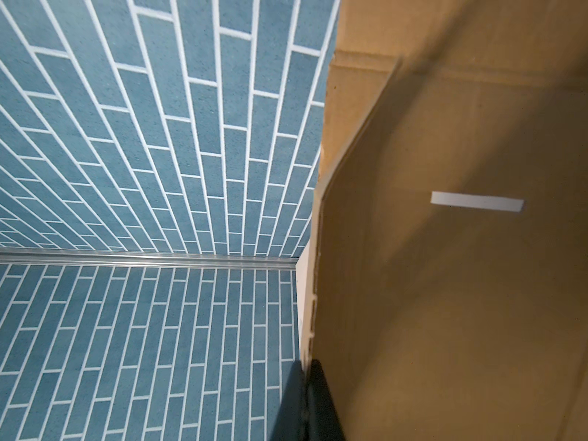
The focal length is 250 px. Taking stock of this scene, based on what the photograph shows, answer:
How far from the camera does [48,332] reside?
2.122 ft

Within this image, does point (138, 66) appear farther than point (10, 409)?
No

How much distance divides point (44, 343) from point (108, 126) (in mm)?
595

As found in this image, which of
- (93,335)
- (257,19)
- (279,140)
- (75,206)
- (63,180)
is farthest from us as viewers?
(93,335)

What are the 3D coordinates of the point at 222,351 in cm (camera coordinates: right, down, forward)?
(-20.1, 34.9, 69.8)

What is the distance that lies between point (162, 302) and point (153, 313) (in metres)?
0.035

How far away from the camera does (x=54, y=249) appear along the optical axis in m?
0.722

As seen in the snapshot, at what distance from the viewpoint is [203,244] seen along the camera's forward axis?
740mm

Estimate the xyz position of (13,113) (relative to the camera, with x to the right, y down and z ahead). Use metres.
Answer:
(-0.388, -0.139, 0.368)

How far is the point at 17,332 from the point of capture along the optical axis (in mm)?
637

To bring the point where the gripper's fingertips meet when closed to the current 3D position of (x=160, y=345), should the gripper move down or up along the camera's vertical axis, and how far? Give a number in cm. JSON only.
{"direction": "down", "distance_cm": 26.6}

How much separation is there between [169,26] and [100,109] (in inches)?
6.60

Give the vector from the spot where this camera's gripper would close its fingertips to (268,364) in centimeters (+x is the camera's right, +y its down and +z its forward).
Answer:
(-7.5, 33.5, 61.3)

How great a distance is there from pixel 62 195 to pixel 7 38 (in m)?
0.313

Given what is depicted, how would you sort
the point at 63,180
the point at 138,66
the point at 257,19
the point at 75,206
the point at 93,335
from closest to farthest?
1. the point at 257,19
2. the point at 138,66
3. the point at 63,180
4. the point at 75,206
5. the point at 93,335

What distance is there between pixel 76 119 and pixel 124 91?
99 mm

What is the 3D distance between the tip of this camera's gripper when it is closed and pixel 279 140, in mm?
378

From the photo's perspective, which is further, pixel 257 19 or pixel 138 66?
pixel 138 66

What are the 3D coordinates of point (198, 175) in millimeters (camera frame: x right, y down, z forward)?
(-184, -79, 491)

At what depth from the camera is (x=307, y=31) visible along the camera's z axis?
291 mm

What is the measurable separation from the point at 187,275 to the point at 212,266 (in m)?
0.077

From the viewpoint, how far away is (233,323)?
73.8cm

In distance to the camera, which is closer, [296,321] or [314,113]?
[314,113]

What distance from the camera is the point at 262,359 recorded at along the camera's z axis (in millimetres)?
707

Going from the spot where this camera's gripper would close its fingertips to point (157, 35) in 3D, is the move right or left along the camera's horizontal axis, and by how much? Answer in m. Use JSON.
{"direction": "left", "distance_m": 0.155}

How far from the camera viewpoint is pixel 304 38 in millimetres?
298

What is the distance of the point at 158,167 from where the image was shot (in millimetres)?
467
